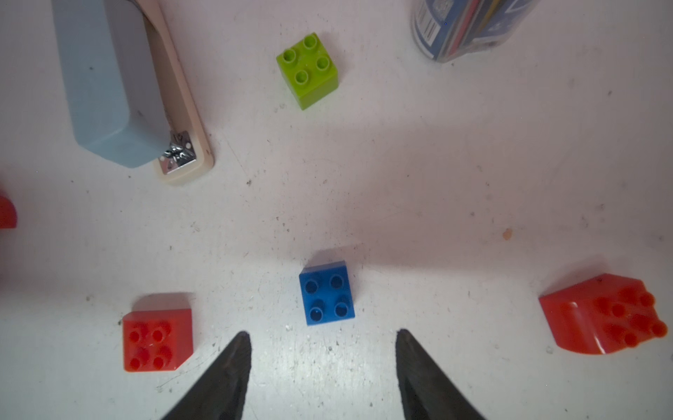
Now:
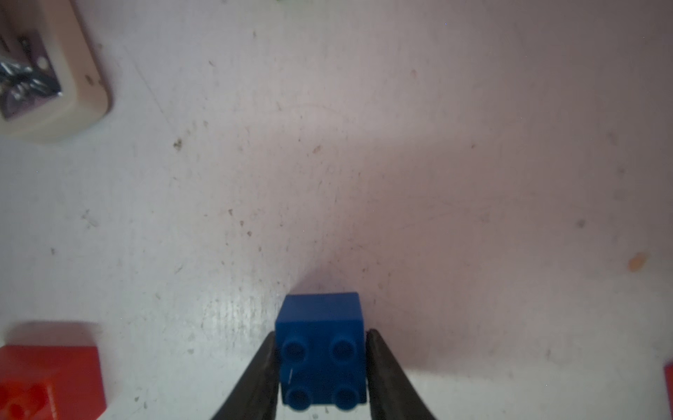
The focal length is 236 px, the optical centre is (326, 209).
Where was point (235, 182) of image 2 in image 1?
[280, 201]
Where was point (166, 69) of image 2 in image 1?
[245, 144]
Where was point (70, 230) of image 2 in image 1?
[183, 234]
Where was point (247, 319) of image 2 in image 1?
[287, 283]
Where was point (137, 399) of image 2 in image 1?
[214, 345]
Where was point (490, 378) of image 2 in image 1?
[437, 313]
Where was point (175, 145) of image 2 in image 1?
[247, 183]
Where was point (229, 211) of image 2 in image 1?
[276, 218]
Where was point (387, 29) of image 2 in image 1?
[357, 121]
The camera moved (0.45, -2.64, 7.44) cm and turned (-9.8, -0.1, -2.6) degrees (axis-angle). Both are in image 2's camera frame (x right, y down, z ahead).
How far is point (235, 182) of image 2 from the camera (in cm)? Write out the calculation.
Match in image 1: (280, 201)
Lens distortion: small
Corrected for the turn = (280, 201) rotated by (9.8, 0.1, 2.6) degrees = (281, 158)
Disparity in x = 281 - 235 = 46 px
Pixels from centre = 281 - 326 = -45 px
Depth = (focal length * move right - pixels from centre * move ahead) / disparity = (236 * 0.45 - (-45) * 7.44) / 46 = (106.2 - (-334.8)) / 46 = 441 / 46 = 9.6 cm
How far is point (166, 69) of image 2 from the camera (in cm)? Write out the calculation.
Match in image 1: (245, 144)
Lens distortion: small, but non-square pixels can throw off triangulation
Depth ≈ 9.2 cm
